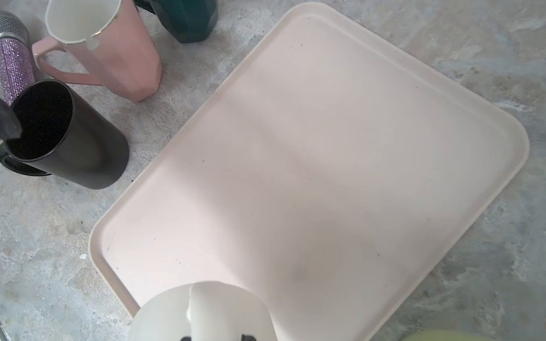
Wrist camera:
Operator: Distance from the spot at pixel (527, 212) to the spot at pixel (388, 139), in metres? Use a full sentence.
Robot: The 3D distance between the spot at pixel (388, 139) and the spot at pixel (527, 212) comes to 0.125 meters.
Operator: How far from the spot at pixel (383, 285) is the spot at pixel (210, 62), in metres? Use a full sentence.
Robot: Measured in 3D, the distance from the spot at pixel (210, 62) to the spot at pixel (383, 285) is 0.301 meters.
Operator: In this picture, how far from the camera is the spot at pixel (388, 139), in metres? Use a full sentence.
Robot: From the lens, the spot at pixel (388, 139) is about 0.309 meters away.
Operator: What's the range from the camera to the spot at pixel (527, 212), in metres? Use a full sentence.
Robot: Looking through the camera, the spot at pixel (527, 212) is about 0.289 meters away.
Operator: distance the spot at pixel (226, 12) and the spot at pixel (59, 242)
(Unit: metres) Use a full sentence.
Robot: The direct distance between the spot at pixel (226, 12) and the spot at pixel (59, 242) works out to 0.347 meters.
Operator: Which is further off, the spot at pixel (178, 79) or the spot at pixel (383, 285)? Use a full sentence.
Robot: When the spot at pixel (178, 79) and the spot at pixel (383, 285) are compared by camera distance, the farther is the spot at pixel (178, 79).
